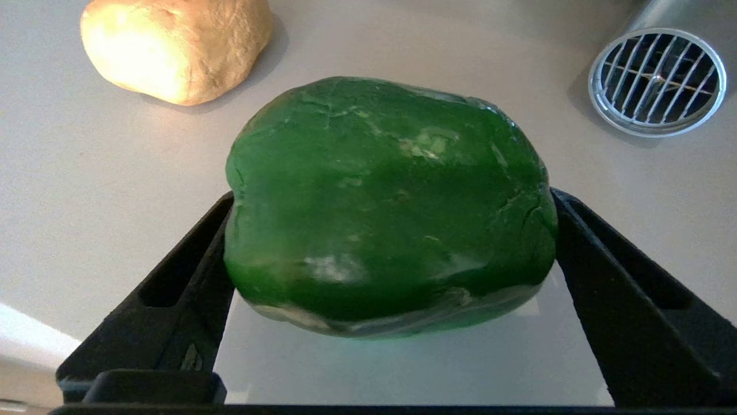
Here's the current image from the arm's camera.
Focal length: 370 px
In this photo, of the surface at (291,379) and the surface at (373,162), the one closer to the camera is the surface at (373,162).
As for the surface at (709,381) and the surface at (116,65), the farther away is the surface at (116,65).
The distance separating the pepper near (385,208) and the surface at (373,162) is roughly 1 centimetre.
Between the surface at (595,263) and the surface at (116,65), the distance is 20 centimetres.
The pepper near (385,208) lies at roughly 7 centimetres from the camera.
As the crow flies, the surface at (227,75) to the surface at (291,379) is 14 centimetres.
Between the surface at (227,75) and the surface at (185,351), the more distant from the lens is the surface at (227,75).
